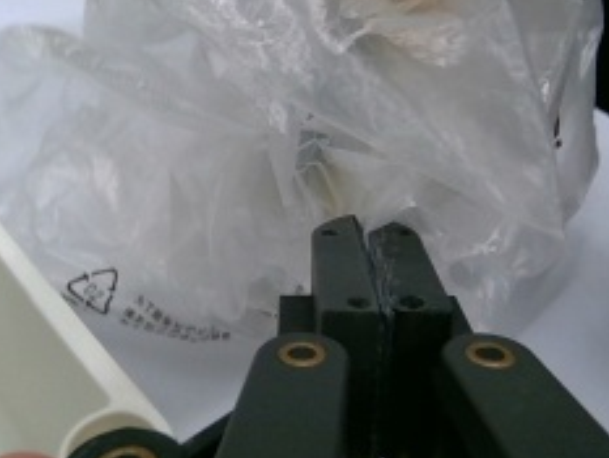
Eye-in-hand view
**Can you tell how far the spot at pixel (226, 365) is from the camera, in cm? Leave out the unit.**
19.8

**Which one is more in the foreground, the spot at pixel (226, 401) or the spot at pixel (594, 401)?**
spot at pixel (226, 401)

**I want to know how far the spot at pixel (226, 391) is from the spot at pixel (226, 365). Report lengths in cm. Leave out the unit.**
1.0

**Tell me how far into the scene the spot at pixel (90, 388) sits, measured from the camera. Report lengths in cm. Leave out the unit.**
10.5

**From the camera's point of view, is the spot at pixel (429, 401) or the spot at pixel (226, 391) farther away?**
spot at pixel (226, 391)

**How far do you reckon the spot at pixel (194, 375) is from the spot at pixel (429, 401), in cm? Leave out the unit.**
12.5

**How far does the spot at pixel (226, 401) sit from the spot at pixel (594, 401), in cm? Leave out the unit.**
14.7

